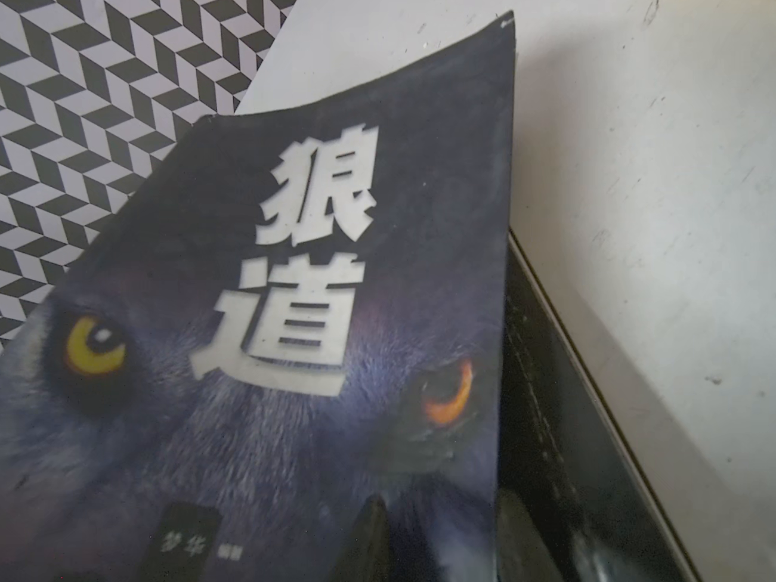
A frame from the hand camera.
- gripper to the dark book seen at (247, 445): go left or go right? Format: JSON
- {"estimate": "left"}
